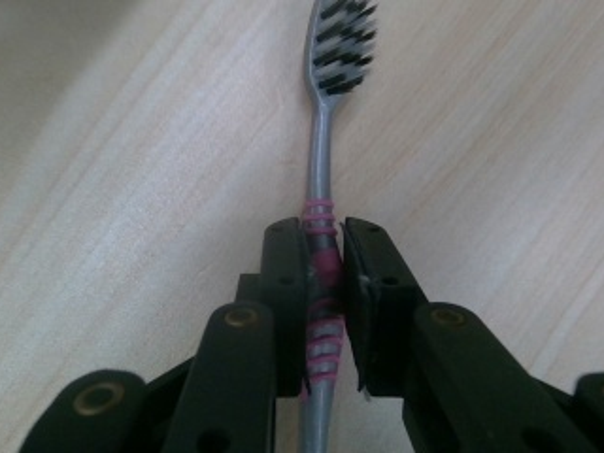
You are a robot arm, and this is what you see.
What is the distance between the camera and the toothbrush at 321,161? (Unit: mm)
114 millimetres
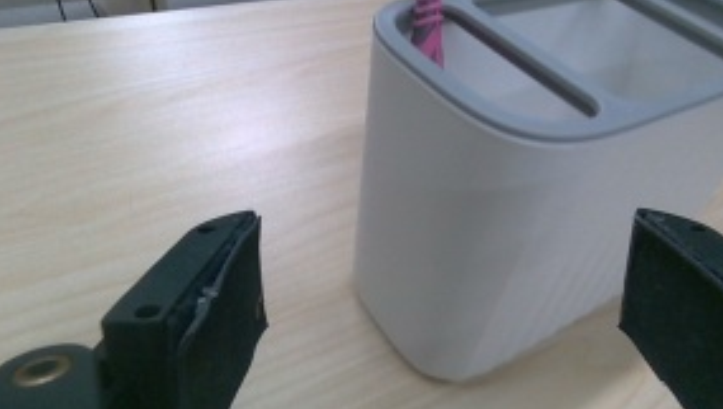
What is the distance between the camera and the holder at 564,199? (Unit: mm)
136 millimetres
